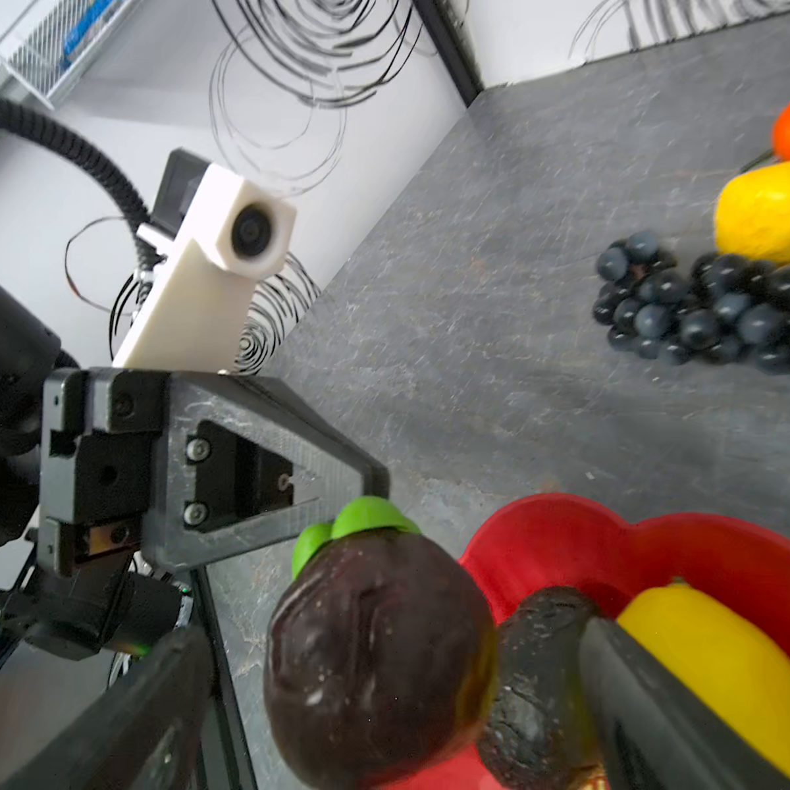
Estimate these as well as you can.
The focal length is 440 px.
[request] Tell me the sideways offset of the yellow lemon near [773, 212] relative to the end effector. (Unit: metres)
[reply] Maybe 0.207 m to the right.
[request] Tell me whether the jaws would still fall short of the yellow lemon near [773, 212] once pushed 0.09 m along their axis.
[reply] yes
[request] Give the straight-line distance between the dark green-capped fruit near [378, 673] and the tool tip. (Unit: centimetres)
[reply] The fingertips are 0.6 cm from the dark green-capped fruit near [378, 673].
